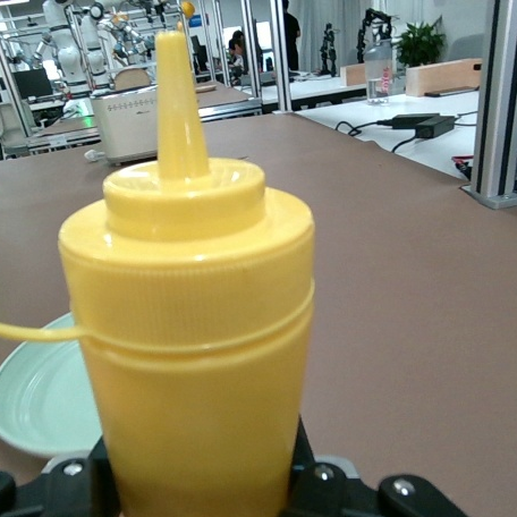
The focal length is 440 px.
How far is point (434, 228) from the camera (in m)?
0.534
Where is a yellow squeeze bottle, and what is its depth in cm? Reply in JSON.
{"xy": [188, 265], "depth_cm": 8.4}
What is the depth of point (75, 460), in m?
0.121
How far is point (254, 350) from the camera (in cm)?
9.1
